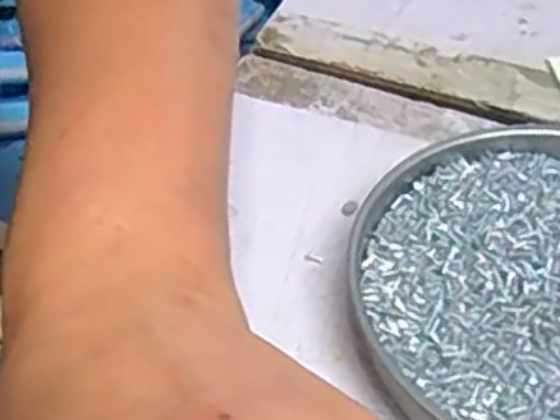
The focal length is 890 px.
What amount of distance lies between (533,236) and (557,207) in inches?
0.66

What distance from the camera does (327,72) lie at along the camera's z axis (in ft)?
1.318

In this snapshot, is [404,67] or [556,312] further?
[404,67]

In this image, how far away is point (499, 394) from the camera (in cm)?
29.1

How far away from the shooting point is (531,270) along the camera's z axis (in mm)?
322

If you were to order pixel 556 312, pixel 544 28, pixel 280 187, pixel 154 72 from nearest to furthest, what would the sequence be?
pixel 154 72 → pixel 556 312 → pixel 280 187 → pixel 544 28

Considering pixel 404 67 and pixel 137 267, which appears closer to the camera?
pixel 137 267

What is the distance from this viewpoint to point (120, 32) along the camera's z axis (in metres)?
0.252

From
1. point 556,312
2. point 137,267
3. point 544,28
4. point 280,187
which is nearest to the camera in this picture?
point 137,267

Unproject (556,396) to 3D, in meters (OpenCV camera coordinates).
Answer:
(0.084, 0.057, 0.291)

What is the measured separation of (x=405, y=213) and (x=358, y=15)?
0.132 meters

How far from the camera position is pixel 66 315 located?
193mm

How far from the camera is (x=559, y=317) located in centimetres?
31.3

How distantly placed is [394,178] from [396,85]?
6.8cm

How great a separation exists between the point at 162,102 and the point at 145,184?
3.3 centimetres

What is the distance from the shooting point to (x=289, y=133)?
38.5cm

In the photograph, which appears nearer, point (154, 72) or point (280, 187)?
point (154, 72)

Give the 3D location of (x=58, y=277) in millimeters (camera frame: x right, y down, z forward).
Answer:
(-51, 16, 202)

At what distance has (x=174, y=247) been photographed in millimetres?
212

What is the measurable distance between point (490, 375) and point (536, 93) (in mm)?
142

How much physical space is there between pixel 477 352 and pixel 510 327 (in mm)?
17

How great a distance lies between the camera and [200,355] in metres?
0.182

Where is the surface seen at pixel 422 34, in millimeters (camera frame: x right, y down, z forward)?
(65, -81, 414)
